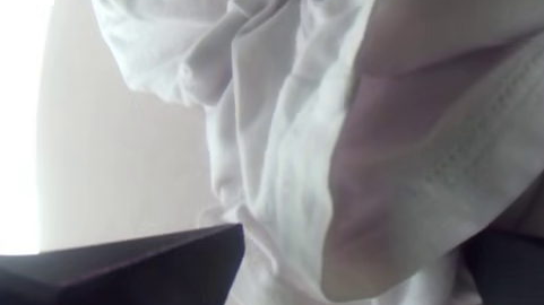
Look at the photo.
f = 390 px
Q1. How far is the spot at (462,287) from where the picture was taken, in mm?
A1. 102 millimetres

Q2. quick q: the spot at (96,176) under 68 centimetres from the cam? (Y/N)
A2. Y

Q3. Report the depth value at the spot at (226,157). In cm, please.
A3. 14.7 centimetres

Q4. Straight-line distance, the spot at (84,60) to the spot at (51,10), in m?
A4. 0.380 metres

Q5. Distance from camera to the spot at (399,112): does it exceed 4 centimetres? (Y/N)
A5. Y

